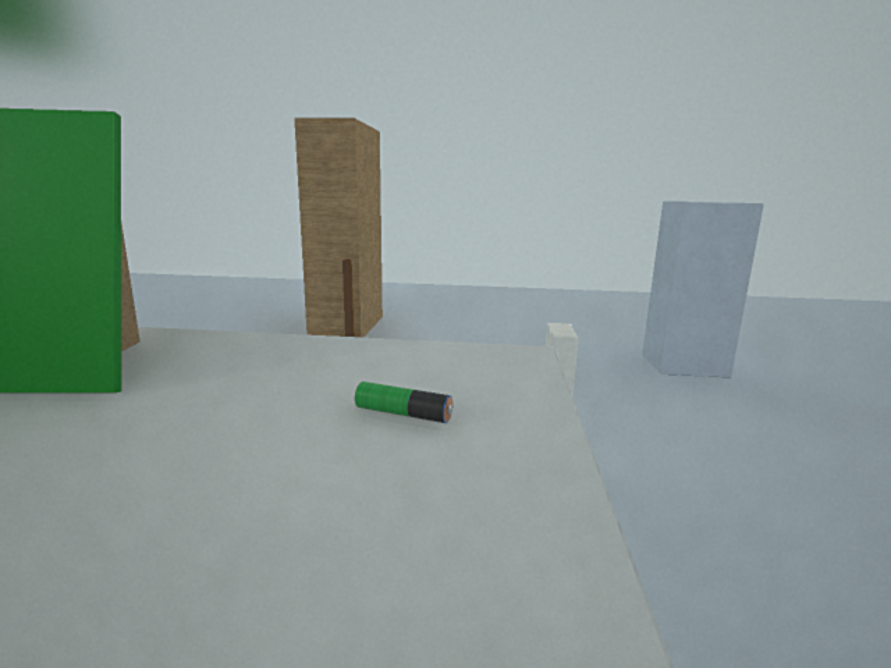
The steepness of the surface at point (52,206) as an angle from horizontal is 75 deg.
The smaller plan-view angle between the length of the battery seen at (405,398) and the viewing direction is 70 deg.
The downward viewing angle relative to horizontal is 16 deg.
